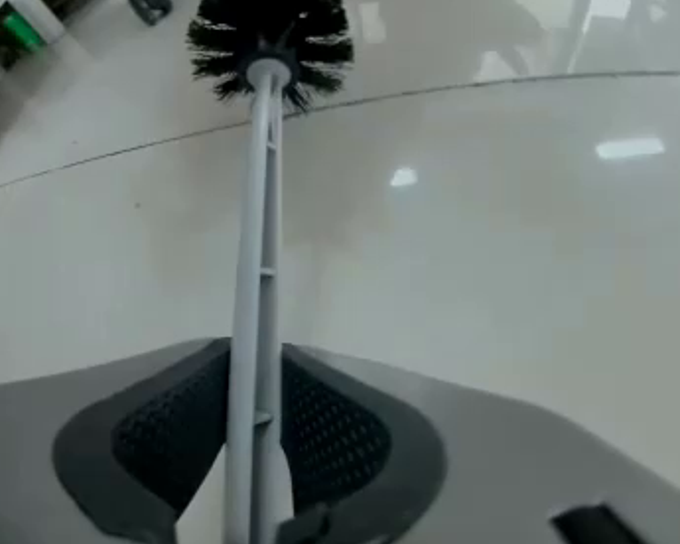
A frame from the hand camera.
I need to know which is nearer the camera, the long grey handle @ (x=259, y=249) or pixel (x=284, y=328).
The long grey handle @ (x=259, y=249) sits closer.
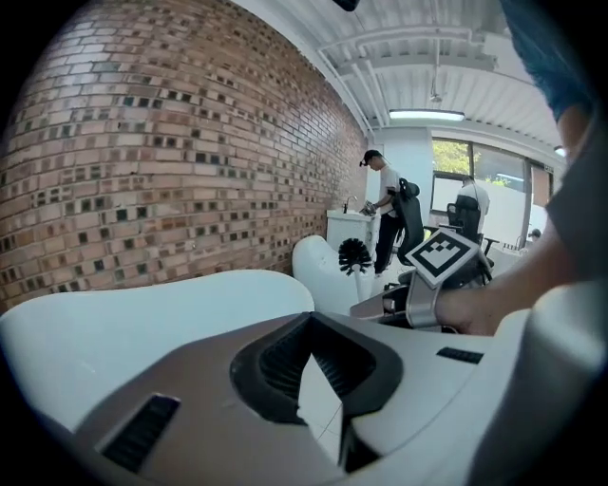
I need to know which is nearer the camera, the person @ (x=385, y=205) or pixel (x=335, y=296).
Pixel (x=335, y=296) sits closer.
